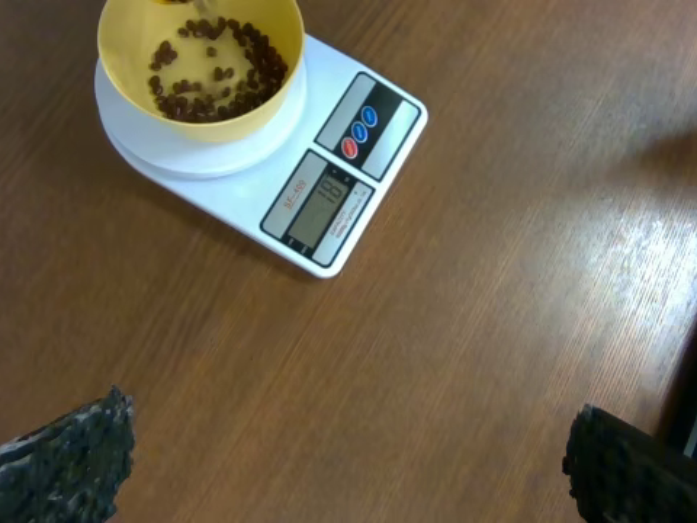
(1) Tell me the horizontal and vertical moves to align the end effector with the pale yellow bowl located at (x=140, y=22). (Unit: centimetres)
Solution: 13.9 cm to the left, 7.8 cm up
(2) Gripper aimed at the white scale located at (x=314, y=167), within 5 cm?
Solution: Yes
(3) How far ahead along the tool axis is the pale yellow bowl from the TCP (centimetres)?
Solution: 26.4 cm
